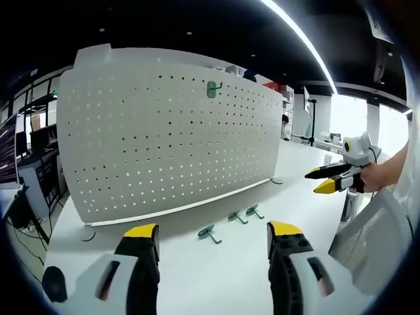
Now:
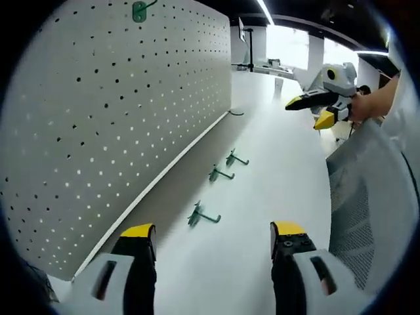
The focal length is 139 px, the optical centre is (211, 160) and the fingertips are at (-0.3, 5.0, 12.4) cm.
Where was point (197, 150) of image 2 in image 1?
[229, 200]
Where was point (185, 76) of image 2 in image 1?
[237, 142]
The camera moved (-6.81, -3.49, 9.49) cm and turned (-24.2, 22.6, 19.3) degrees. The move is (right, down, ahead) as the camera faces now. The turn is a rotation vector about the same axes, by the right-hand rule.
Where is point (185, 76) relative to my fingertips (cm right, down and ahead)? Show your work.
Same point in image 1: (237, 142)
Lens distortion: too large to triangulate
Depth by eye ≈ 24.2 cm
Right of the camera ≈ -5.4 cm
Down from the camera ≈ -17.1 cm
From the fingertips = (right, down, depth) - fingertips = (-5.4, -17.1, 24.2) - (-0.3, 5.0, 12.4) = (-5.1, -22.1, 11.8) cm
Between the fingers? no
